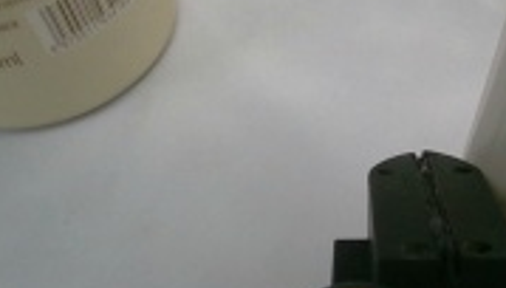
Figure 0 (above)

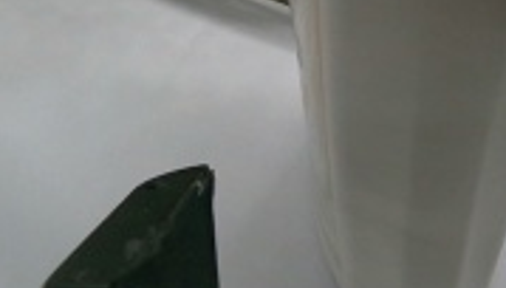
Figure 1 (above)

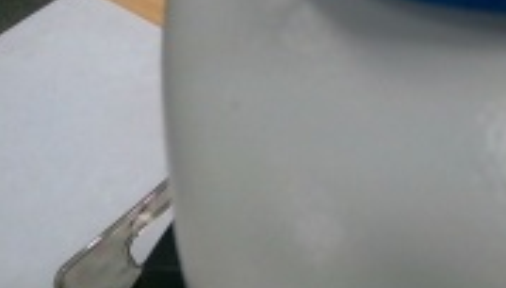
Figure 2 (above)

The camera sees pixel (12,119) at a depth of 46 cm.
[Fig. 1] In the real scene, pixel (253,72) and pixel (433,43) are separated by 16 cm, point to point.
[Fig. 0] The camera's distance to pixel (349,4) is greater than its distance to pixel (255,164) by 3 cm.
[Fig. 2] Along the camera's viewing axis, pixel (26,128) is 45 cm out.
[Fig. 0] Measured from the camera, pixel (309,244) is 15 cm away.
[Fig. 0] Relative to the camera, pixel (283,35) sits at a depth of 19 cm.
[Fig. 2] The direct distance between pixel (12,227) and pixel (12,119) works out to 9 cm.
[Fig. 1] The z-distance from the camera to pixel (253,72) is 25 cm.
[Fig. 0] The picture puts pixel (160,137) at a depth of 17 cm.
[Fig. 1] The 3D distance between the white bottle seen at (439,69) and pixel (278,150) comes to 13 cm.
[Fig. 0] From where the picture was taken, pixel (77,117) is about 18 cm away.
